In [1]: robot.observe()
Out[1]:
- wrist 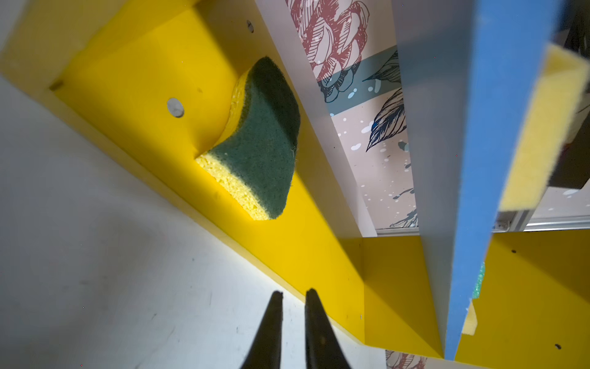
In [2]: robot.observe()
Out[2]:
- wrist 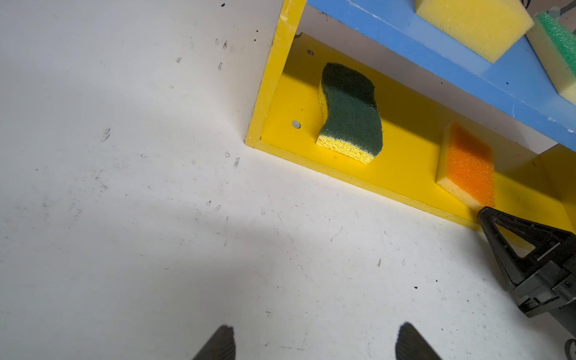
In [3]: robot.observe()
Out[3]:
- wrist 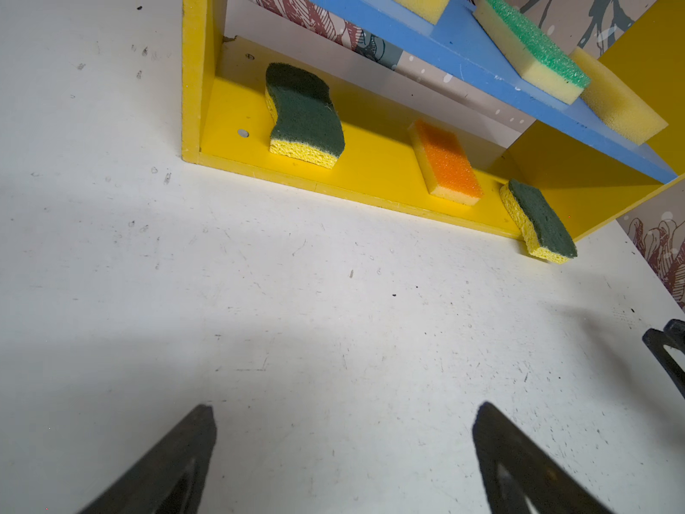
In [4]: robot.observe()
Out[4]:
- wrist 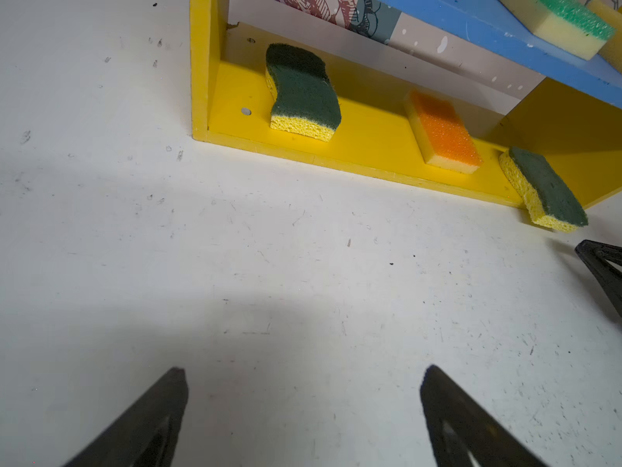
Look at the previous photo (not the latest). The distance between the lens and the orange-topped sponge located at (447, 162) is 0.355 m.
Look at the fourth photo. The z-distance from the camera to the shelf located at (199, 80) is 0.186 m.
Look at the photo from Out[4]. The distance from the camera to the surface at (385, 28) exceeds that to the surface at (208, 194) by 0.301 m.
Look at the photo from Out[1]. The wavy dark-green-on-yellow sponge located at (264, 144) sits 0.143 m from the camera.
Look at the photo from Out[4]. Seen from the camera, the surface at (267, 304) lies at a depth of 0.181 m.
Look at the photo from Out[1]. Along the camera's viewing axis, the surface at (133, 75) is 0.098 m out.
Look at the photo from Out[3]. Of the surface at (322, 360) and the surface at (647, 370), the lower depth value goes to the surface at (322, 360).
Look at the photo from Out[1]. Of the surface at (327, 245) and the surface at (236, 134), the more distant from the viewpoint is the surface at (327, 245).
